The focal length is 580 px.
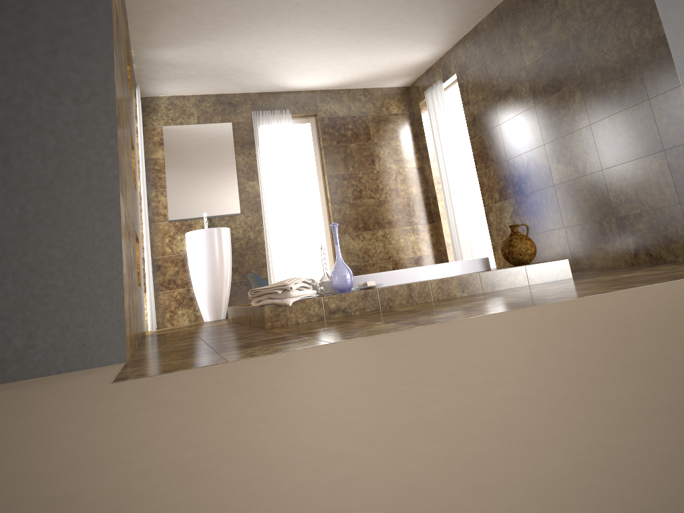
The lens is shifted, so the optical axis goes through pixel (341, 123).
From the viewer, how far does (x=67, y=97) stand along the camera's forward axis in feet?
8.44

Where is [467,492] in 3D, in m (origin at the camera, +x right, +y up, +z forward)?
(0.11, -0.31, 0.49)

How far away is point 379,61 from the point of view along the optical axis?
6484mm

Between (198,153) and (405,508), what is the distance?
20.4ft

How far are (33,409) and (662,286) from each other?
6.84 ft

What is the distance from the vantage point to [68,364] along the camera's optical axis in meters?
2.28

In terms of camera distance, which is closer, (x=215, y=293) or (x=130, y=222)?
(x=130, y=222)

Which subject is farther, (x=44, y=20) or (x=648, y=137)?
(x=648, y=137)

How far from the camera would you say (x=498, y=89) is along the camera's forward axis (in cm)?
558

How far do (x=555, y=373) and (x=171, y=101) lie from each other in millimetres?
6141

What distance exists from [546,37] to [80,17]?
3661mm

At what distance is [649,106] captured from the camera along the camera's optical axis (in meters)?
3.89

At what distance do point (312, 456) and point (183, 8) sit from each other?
14.5ft

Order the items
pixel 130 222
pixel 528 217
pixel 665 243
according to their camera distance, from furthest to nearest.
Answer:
pixel 528 217, pixel 665 243, pixel 130 222

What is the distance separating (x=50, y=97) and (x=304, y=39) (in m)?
3.29

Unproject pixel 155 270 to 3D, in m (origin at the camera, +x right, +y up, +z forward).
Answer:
(-1.94, -1.53, 6.01)

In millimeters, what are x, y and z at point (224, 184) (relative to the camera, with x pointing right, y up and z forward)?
(-1320, -675, 6465)

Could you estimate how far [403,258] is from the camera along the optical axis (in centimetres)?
681

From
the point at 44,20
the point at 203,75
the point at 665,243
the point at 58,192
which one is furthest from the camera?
the point at 203,75

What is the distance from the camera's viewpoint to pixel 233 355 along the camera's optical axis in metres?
1.97

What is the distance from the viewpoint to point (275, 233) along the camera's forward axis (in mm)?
6425

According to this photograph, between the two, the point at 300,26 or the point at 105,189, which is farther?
the point at 300,26

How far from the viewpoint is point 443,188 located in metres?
6.67
